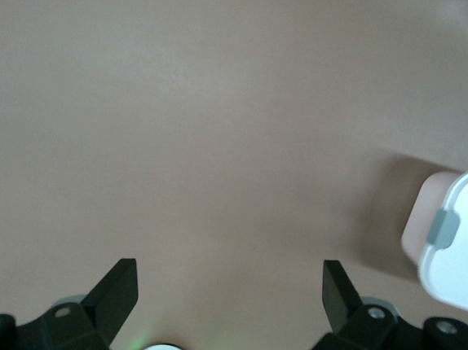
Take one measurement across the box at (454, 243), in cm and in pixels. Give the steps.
Physical span ≈ 22.7 cm
Endpoints: (454, 173), (454, 305)
Span in the image = 305 - 173 = 132 px
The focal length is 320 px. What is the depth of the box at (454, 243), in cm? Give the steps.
Distance = focal length * physical span / span in the image = 320 * 22.7 / 132 = 55.0 cm
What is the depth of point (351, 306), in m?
0.114
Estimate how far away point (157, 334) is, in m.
0.716
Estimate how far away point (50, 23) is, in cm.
65.0
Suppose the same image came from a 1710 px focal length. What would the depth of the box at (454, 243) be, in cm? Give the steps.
Distance = focal length * physical span / span in the image = 1710 * 22.7 / 132 = 294.1 cm
